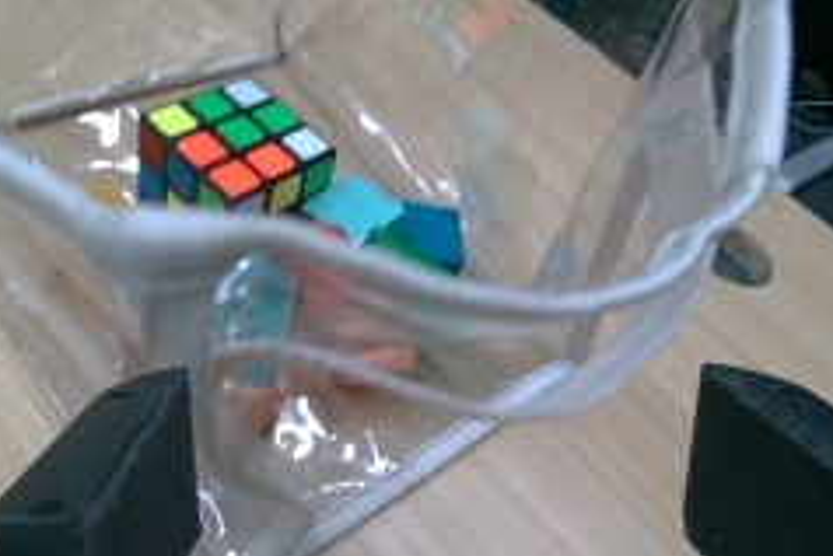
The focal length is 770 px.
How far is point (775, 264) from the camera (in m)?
0.421
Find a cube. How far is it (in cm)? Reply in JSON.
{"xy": [236, 159], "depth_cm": 28.4}
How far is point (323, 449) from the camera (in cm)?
28.7
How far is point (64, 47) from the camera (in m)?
0.391
